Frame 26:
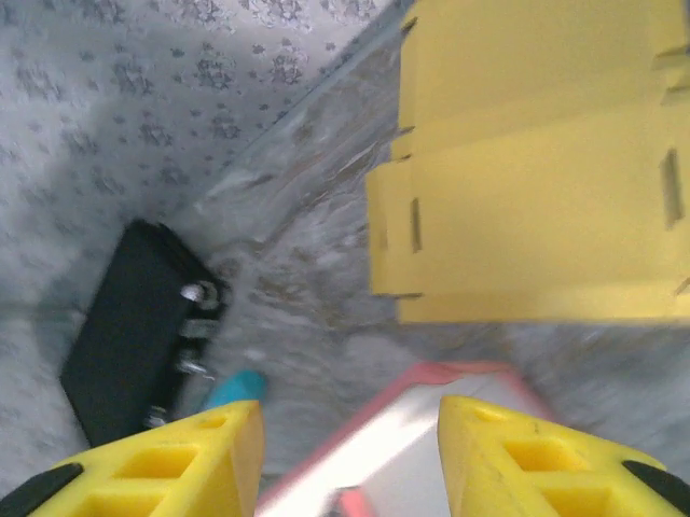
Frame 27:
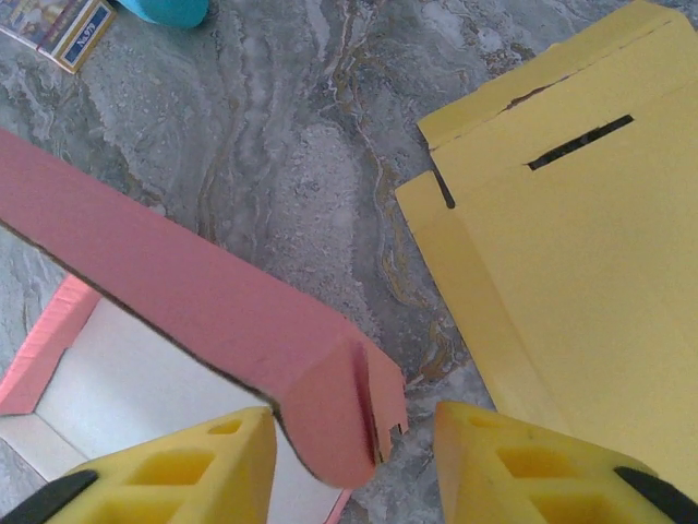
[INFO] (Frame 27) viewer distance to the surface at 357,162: 0.251 m
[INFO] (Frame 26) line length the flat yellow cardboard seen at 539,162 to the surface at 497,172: 0.034 m
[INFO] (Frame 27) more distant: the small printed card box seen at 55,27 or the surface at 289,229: The small printed card box seen at 55,27
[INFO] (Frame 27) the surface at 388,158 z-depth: 0.247 m
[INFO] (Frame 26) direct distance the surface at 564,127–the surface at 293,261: 0.310 m
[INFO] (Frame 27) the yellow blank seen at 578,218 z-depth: 0.198 m
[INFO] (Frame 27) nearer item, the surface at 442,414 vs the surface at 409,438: The surface at 442,414
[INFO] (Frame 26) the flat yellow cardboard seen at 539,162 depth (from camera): 0.338 m
